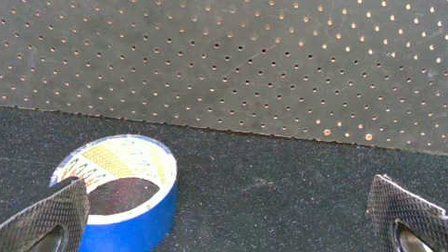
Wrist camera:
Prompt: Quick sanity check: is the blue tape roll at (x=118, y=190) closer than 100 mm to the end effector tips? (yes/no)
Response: No.

